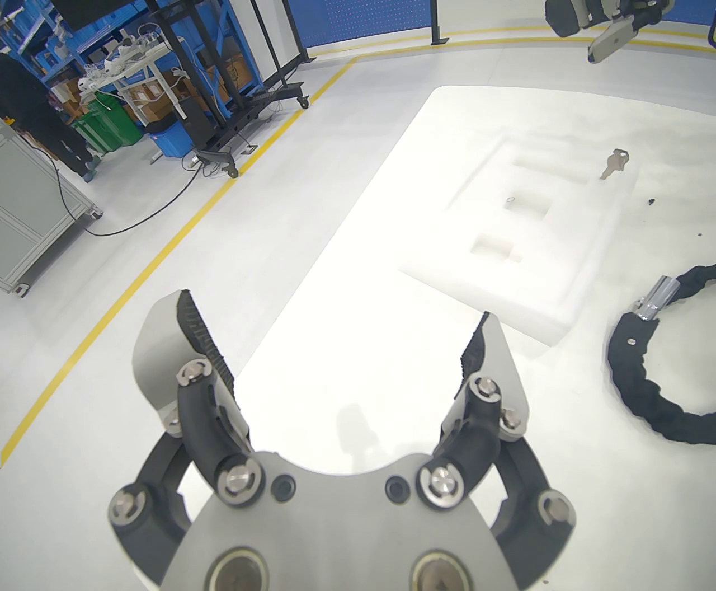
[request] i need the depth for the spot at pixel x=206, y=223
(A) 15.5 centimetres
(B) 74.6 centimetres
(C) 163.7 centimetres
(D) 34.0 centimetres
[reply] C
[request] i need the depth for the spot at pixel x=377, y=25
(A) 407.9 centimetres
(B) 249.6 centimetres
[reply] B
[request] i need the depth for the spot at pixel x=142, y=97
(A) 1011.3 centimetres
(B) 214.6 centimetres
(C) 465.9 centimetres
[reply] B
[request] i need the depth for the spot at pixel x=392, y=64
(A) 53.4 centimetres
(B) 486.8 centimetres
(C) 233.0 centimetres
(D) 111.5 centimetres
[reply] C
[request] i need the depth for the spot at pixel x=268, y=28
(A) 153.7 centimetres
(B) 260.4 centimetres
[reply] B
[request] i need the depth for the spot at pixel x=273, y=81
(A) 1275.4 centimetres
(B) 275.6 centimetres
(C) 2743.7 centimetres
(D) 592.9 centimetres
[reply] B
